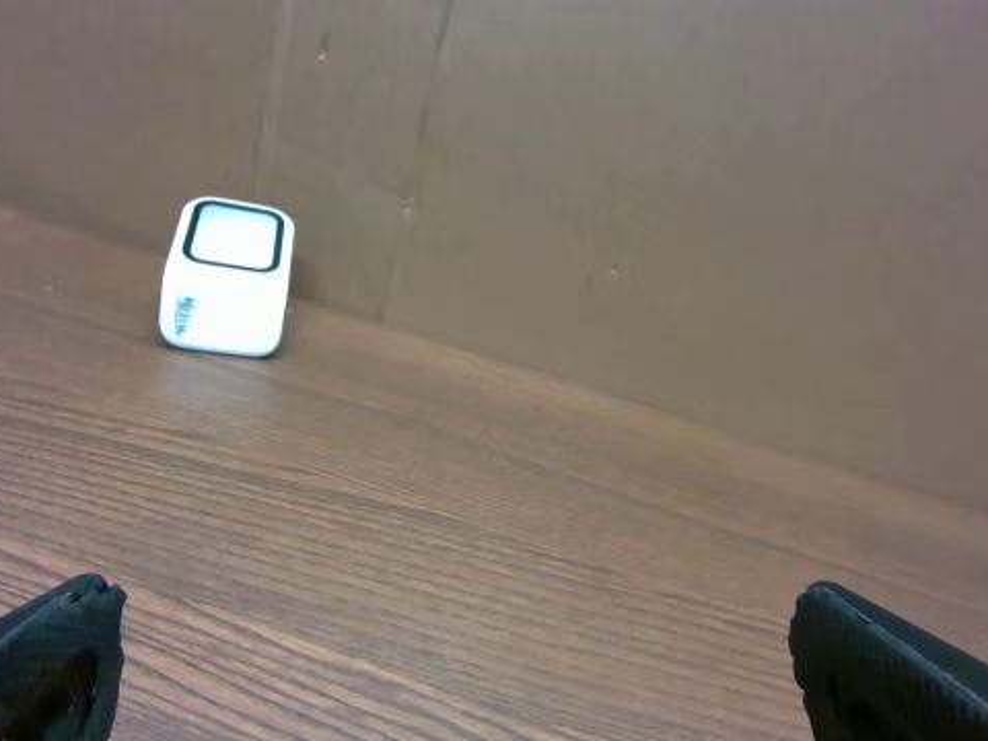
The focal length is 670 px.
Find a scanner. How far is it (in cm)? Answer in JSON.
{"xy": [227, 278], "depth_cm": 49.9}
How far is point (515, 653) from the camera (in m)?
0.329
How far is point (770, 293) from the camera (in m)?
0.577
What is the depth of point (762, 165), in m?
0.540
